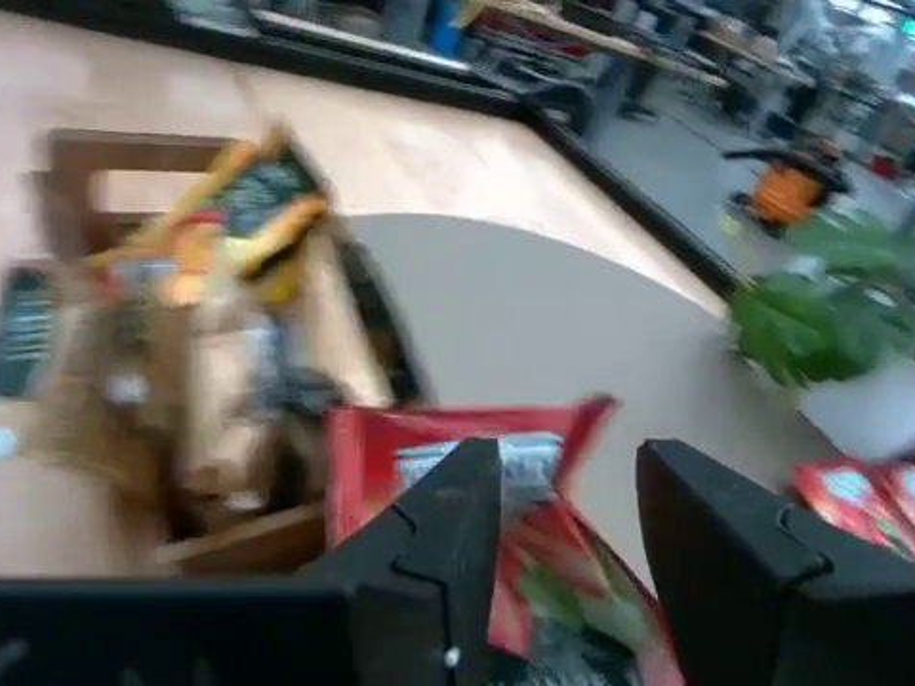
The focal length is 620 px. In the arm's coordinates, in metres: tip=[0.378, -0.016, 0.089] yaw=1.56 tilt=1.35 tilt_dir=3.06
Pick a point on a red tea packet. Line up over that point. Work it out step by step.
Red tea packet: at (536, 536)
Going straight down, the gripper lands at: (547, 491)
Error right in the image ~ 0.003 m
Error up in the image ~ 0.001 m
Image right, in the arm's axes = (cos(yaw), sin(yaw)) = (cos(1.56), sin(1.56)) = (0.011, 1.000)
Image up, in the arm's axes = (-sin(yaw), cos(yaw)) = (-1.000, 0.011)
Move = error right * image right + error up * image up = 0.003 * (0.011, 1.000) + 0.001 * (-1.000, 0.011) = (-0.001, 0.003) m
Goal = tip + move = (0.378, -0.016) + (-0.001, 0.003) = (0.377, -0.013) m
Length of the move = sqrt((-0.001)**2 + 0.003**2) = 0.003 m
Lined up before moving (within 0.02 m)? 0.003 < 0.02, so yes
